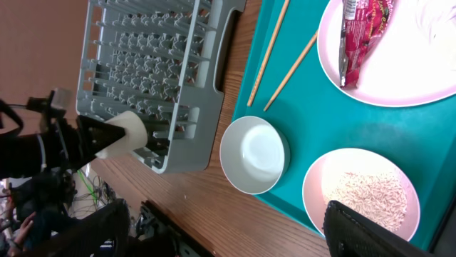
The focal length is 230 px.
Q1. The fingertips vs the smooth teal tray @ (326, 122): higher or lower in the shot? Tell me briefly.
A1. In the shot, the fingertips appear lower than the smooth teal tray @ (326, 122).

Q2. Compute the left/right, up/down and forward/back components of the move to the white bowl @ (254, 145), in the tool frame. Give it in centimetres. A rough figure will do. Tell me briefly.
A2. You'd move 5 centimeters right, 13 centimeters down and 28 centimeters forward.

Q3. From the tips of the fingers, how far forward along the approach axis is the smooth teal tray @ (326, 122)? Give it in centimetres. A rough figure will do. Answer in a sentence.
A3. Counting only the direction the gripper points, the smooth teal tray @ (326, 122) is ahead of the jaw tips by 23 centimeters.

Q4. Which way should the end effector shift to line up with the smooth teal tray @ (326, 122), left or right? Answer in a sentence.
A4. Aligning the TCP with the smooth teal tray @ (326, 122) requires a shift to the right.

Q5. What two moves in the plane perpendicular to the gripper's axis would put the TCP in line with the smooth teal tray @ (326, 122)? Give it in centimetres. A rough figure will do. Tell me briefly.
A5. Go 14 centimeters right and 6 centimeters down.

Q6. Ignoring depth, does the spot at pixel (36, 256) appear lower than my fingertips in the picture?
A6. Yes.

